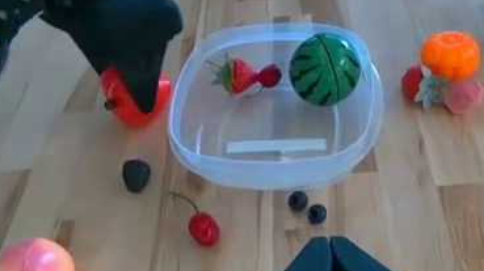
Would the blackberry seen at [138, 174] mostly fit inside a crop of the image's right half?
no

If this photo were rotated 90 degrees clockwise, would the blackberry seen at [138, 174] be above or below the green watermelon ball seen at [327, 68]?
above

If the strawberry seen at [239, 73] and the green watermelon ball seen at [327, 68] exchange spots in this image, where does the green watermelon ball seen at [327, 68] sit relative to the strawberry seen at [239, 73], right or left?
left

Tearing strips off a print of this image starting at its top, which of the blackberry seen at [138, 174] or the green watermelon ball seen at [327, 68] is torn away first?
the green watermelon ball

